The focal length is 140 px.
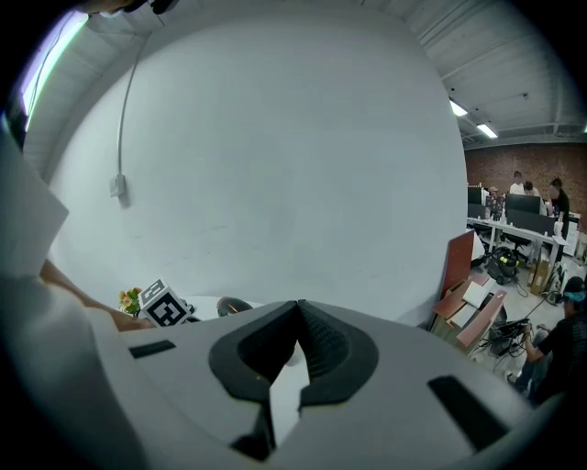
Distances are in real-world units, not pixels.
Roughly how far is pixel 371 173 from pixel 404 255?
42.2 centimetres

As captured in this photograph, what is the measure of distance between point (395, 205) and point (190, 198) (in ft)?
2.625

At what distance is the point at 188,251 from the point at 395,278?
0.943 m

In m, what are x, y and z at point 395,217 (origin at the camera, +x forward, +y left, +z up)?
(0.513, -0.425, 0.069)

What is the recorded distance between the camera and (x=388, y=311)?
2.119 feet

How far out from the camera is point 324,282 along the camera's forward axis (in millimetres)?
545

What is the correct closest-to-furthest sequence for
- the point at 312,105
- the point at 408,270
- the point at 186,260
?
the point at 312,105 < the point at 186,260 < the point at 408,270

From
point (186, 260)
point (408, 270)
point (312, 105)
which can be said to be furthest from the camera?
point (408, 270)

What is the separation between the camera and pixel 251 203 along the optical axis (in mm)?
451

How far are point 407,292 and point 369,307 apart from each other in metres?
0.266

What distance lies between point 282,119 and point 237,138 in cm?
16.5

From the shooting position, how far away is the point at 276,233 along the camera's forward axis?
1.580ft

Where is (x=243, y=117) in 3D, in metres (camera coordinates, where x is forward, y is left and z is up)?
(0.380, 0.179, 0.397)

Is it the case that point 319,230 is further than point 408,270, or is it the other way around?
point 408,270

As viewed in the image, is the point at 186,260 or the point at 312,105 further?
the point at 186,260

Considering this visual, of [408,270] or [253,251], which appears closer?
[253,251]

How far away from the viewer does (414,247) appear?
562 millimetres

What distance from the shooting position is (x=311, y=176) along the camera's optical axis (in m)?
0.449

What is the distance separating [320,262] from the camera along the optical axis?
1.718 feet

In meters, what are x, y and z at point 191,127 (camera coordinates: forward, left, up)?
(0.361, 0.382, 0.389)

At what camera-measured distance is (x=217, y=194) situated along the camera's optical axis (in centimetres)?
43.1

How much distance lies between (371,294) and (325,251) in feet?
1.135

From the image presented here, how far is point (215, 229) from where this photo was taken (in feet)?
1.499
